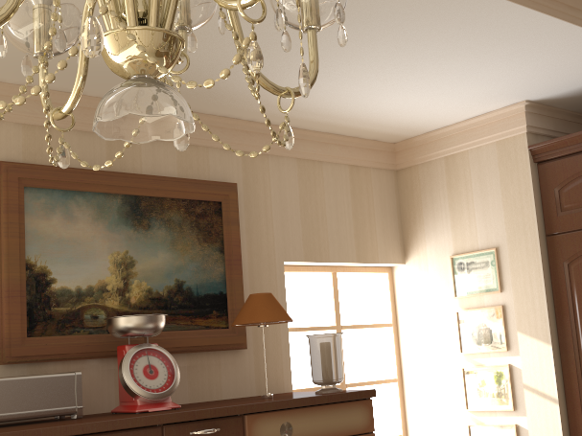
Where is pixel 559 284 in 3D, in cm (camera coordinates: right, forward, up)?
(113, 352, -28)

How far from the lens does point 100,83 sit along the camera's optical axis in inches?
120

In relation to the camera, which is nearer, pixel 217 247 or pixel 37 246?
pixel 37 246

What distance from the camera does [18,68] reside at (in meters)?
2.86

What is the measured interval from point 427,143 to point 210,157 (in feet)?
3.70

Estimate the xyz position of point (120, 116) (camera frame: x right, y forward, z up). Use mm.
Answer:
(-159, 803, 95)

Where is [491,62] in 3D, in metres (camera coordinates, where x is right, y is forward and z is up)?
(0.74, 3.10, 0.57)

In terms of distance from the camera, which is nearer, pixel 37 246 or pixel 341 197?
pixel 37 246

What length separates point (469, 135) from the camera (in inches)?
152

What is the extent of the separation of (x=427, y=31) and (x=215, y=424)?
4.76ft

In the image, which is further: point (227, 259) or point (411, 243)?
point (411, 243)

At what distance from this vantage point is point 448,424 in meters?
3.90

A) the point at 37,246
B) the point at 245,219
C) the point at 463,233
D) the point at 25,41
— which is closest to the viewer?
the point at 25,41

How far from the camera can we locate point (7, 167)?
2.94 meters

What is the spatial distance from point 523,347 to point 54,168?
205 centimetres

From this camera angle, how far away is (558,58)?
3.10 metres

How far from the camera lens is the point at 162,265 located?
3.27m

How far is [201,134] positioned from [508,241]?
1.40 m

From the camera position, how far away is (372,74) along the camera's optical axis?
3.14m

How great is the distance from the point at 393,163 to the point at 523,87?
93 centimetres

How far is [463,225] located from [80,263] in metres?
1.76

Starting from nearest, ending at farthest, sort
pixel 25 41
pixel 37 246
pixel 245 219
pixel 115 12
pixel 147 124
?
pixel 115 12 → pixel 147 124 → pixel 25 41 → pixel 37 246 → pixel 245 219

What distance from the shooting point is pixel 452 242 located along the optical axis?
3935mm
